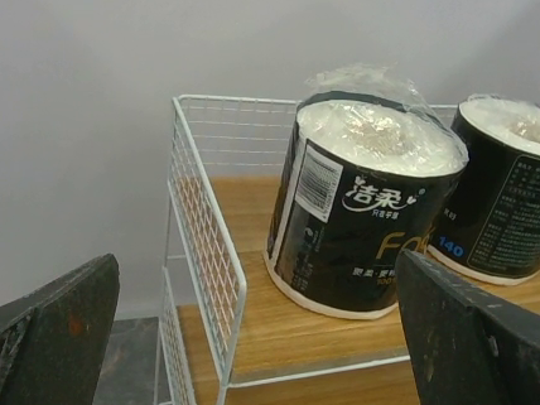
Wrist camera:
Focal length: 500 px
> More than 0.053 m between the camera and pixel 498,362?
Yep
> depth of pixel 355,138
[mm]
265 mm
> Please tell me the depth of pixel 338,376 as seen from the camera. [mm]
470 mm
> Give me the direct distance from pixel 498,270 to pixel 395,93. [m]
0.149 m
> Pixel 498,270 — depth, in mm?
348 mm
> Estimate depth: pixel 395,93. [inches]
12.0 in
